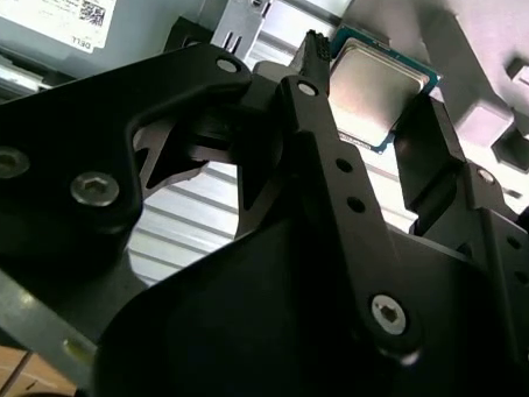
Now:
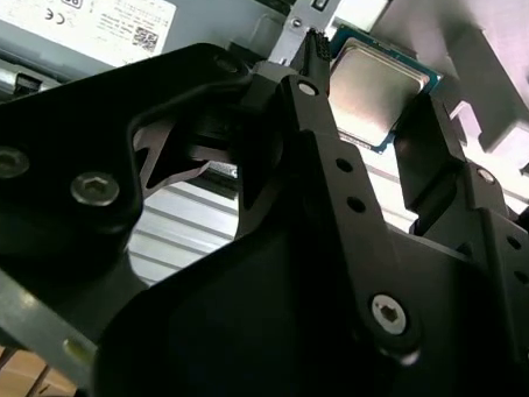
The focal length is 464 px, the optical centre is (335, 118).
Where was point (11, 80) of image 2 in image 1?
out of view
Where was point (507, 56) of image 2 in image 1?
[482, 42]
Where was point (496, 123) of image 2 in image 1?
[460, 104]
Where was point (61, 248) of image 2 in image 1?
on the gripper
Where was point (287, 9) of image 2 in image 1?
out of view
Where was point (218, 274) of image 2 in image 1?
on the gripper
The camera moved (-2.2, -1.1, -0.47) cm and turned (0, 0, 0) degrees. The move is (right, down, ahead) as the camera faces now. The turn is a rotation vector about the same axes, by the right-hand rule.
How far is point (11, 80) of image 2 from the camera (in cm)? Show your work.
Match in image 1: out of view, so can't triangulate
Estimated depth ≈ 21.2 cm
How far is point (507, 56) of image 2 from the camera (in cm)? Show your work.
Match in image 1: (482, 42)
Lens distortion: small
With the camera's turn undone = (482, 42) rotated by (0, 0, 0) degrees = (482, 42)
Parallax in x = 482 − 507 = -25 px
Pixels from centre = 482 − 335 = 147 px
Depth = (focal length × move right − pixels from centre × move ahead) / parallax = (464 × (-2.2) − 147 × (-0.47)) / (-25) = (-1020.8 − (-69.09)) / (-25) = -951.71 / (-25) = 38.1 cm
